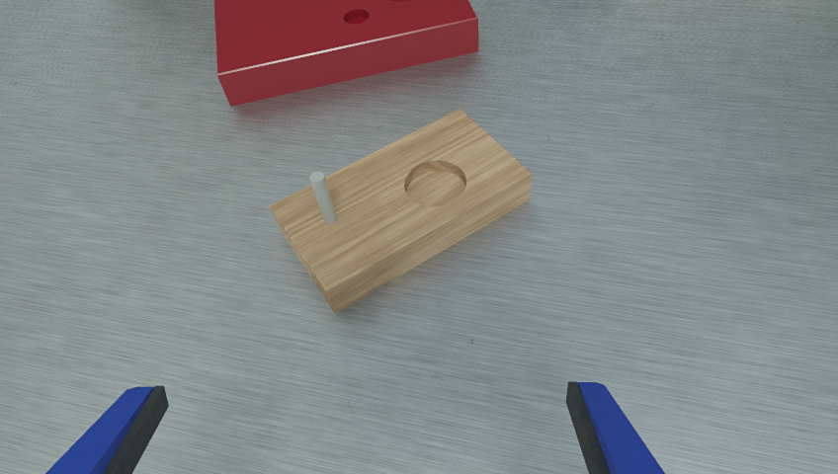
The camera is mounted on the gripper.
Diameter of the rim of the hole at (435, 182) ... 2 centimeters
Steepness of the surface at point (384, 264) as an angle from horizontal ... 89°
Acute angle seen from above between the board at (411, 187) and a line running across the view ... 33°
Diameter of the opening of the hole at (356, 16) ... 1 centimeter
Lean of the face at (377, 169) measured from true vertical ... 90°
